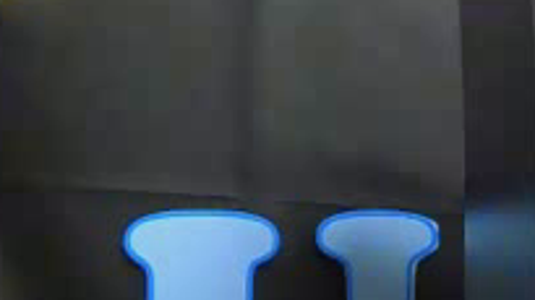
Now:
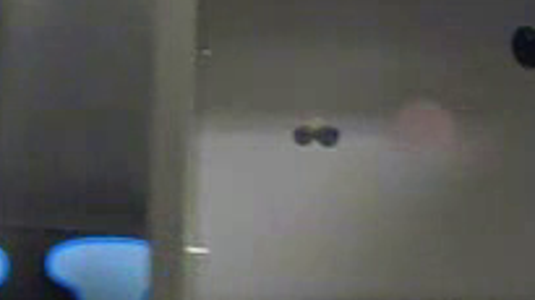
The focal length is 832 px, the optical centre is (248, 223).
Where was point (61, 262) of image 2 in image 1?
[330, 235]
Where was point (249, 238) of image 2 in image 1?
hidden
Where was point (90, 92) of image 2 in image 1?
[348, 73]
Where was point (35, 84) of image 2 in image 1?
[299, 70]
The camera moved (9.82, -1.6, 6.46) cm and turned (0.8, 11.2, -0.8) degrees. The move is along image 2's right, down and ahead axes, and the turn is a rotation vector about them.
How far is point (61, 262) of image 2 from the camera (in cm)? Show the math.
Match in image 1: (330, 235)
Lens distortion: too large to triangulate
Depth by eye ≈ 77.2 cm
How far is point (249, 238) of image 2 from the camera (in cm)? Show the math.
Match in image 1: hidden, so can't triangulate
Depth by eye ≈ 62.0 cm
